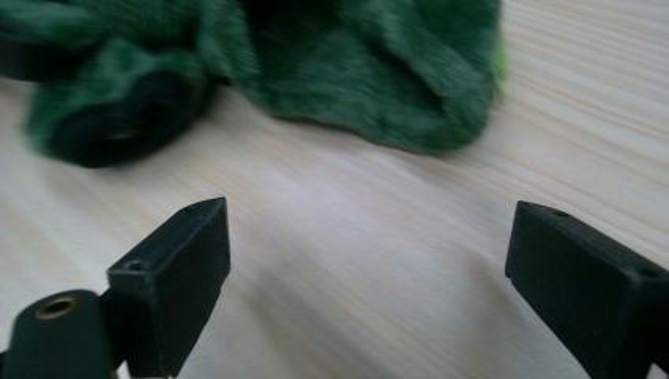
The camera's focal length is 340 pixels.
depth from camera for point x=201, y=43 -> 5.1 inches
What depth would a depth sensor at the camera report for point x=294, y=120? -> 5.6 inches
What is the depth value of point x=519, y=177? -> 4.9 inches
i need the depth for point x=269, y=204 -> 4.9 inches
Checking: how far is point x=41, y=275 from my camera right now? -> 4.5 inches
quick q: point x=666, y=146 under 4 inches from the cam? Yes or no? -> no
how far away is point x=657, y=217 from the camera in this shot -> 4.5 inches
